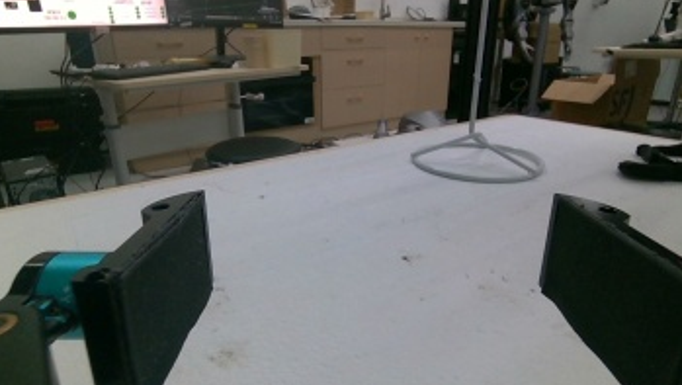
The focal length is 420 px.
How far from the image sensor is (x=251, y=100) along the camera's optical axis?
7.535 ft

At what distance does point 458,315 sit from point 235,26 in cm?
185.8

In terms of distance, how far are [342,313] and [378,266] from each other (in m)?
0.05

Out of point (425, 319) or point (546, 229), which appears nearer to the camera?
point (425, 319)

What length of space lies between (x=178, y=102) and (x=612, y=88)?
1871mm

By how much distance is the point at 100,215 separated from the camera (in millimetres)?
332

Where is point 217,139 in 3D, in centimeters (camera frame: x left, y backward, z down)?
(59.2, -202.2, -25.4)

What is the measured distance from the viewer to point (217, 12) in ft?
5.79

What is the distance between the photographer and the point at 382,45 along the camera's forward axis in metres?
2.67

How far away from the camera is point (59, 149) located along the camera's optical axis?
6.726 ft

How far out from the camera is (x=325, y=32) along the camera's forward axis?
241.1cm

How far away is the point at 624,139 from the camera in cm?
55.6

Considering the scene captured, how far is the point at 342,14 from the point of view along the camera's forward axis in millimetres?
2737

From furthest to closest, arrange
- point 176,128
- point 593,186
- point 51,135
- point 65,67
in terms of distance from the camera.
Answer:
point 51,135
point 176,128
point 65,67
point 593,186

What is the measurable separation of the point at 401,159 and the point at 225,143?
1052 mm

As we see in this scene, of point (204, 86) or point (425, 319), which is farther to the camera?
point (204, 86)

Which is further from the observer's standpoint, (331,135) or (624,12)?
(624,12)

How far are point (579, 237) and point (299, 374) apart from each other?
13.7 centimetres

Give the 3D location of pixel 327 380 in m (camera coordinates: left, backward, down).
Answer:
(0.006, -0.176, 0.078)

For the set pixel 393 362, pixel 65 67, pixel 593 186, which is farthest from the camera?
pixel 65 67

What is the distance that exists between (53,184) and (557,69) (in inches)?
111.84

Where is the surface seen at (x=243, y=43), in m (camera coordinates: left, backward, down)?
(0.371, -1.596, -0.564)

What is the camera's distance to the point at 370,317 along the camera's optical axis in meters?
0.21
